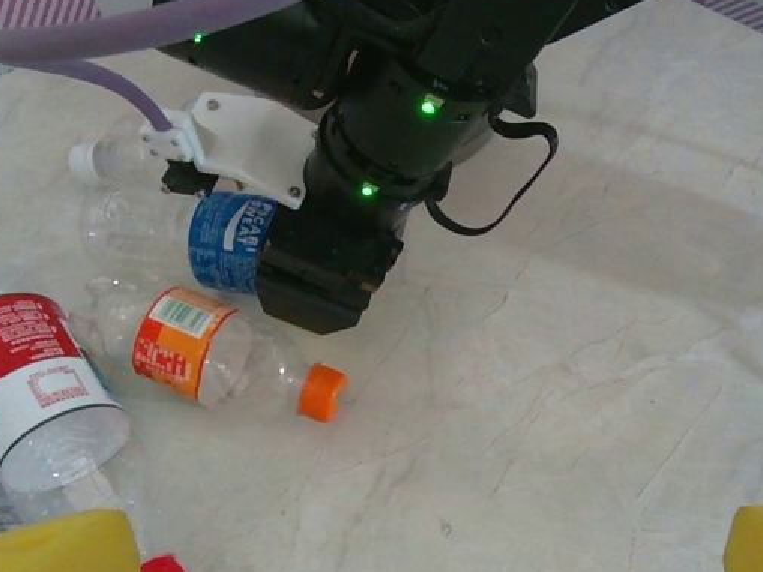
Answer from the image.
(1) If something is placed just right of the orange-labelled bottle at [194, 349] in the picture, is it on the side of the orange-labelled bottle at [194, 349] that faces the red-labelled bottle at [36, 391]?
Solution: No.
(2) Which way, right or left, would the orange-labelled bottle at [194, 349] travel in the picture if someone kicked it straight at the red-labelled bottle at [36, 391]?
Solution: Left.
